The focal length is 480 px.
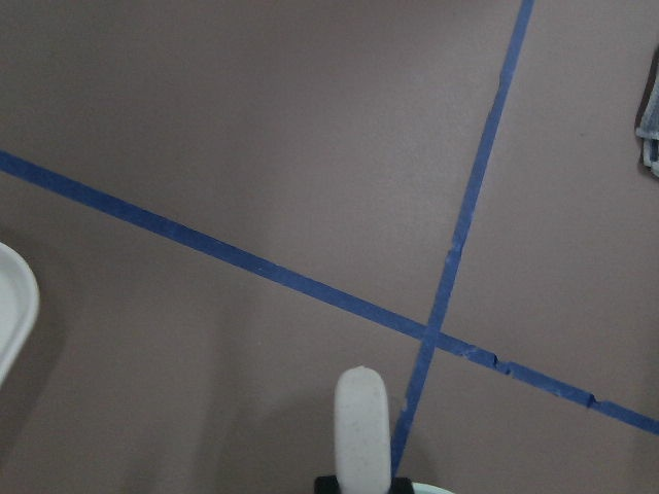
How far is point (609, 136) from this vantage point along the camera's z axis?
365 mm

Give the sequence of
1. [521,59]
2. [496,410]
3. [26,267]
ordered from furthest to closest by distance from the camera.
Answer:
[521,59] > [496,410] > [26,267]

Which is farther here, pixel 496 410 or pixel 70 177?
pixel 496 410

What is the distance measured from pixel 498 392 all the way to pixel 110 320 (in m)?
0.23

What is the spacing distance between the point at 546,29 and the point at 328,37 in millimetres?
177

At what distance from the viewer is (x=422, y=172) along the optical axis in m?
0.31

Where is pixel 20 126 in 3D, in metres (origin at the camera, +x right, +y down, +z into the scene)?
(-0.162, -0.065, 0.250)

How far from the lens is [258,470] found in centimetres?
25.6

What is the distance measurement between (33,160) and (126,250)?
0.07 meters

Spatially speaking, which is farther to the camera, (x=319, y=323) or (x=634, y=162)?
(x=634, y=162)

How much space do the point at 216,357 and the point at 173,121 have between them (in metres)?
0.14

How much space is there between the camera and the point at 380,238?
298mm

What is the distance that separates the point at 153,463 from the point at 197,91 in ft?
0.67

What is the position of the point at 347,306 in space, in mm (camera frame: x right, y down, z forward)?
(10, 33, 284)

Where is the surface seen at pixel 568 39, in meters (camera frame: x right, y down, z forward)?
(0.185, -0.163, 0.370)

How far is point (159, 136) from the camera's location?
270 mm

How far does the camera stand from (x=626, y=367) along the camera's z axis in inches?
13.19

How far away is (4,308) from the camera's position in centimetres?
23.3

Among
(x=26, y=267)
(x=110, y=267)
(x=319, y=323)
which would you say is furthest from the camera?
(x=319, y=323)

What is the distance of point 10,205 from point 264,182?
131 millimetres

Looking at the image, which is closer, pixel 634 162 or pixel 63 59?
pixel 63 59

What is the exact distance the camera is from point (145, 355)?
24.9cm

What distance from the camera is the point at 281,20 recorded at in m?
0.30
